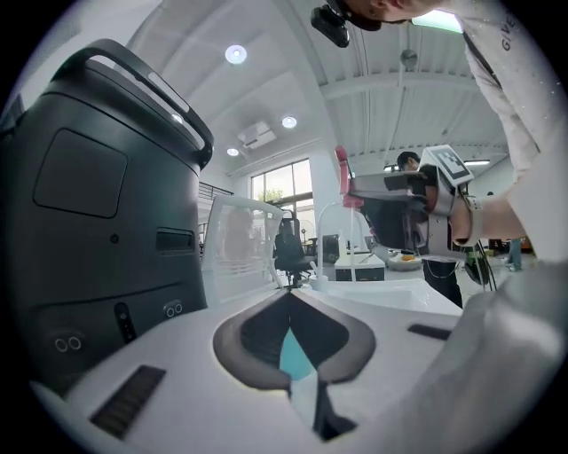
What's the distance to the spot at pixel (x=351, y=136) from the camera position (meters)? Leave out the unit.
2.139

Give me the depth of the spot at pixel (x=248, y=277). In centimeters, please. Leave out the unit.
65.7

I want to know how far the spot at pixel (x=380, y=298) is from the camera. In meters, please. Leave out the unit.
0.419

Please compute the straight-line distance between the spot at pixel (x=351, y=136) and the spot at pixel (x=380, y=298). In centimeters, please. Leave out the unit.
278.4

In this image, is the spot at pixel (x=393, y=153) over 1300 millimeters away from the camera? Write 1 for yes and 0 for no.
1

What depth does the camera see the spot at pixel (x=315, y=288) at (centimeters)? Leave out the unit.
34.1

